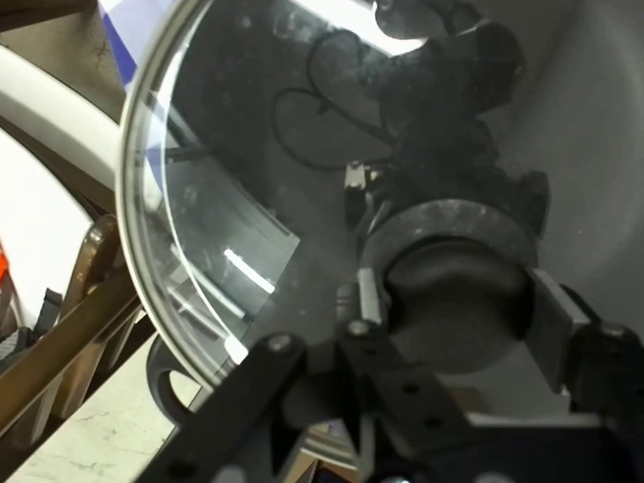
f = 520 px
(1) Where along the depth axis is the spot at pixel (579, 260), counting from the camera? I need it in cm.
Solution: 19.8
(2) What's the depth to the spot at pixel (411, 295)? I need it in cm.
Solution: 15.1
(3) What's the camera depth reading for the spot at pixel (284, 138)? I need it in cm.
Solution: 19.4
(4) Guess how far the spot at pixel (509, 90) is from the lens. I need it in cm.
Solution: 17.7
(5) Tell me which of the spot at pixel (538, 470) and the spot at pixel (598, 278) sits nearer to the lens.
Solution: spot at pixel (538, 470)
